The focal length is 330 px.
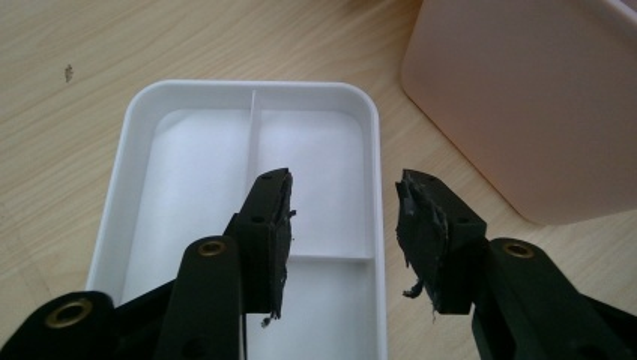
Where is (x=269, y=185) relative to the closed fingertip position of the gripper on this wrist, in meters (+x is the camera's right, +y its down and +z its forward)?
(-0.024, -0.006, -0.016)

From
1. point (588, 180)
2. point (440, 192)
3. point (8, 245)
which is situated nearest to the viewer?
point (440, 192)

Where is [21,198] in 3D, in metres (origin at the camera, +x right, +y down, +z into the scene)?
(-0.196, 0.012, 0.213)

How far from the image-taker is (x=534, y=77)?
0.137 metres

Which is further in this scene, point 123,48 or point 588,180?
point 123,48

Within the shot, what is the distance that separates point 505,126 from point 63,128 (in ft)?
0.933

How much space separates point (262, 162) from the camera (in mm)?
220

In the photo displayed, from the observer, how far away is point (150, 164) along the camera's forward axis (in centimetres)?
21.9

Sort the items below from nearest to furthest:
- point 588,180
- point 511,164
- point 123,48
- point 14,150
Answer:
1. point 588,180
2. point 511,164
3. point 14,150
4. point 123,48

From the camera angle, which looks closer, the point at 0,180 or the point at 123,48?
the point at 0,180

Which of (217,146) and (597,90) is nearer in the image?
(597,90)

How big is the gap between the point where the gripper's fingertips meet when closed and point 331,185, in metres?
0.101

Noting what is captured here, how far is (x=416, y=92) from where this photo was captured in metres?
0.218

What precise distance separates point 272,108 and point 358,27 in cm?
9.7

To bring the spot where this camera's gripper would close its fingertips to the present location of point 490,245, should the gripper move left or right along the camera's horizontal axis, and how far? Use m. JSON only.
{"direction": "right", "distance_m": 0.028}

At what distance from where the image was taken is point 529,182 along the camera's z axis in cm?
17.7

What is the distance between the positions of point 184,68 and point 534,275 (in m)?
0.253

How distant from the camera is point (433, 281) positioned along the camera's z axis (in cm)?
8.2

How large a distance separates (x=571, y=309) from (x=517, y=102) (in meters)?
0.126

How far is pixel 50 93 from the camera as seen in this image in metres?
0.239

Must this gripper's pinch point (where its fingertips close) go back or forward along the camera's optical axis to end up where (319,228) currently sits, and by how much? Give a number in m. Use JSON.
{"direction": "forward", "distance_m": 0.092}

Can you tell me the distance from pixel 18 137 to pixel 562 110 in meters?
0.326

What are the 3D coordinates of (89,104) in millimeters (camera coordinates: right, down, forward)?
(-167, -55, 236)

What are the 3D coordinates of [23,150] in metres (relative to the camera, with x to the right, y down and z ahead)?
(-0.205, -0.020, 0.224)

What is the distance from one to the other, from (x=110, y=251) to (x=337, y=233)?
0.435 ft

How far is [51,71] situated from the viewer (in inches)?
9.64

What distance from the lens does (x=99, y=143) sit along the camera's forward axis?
225 millimetres
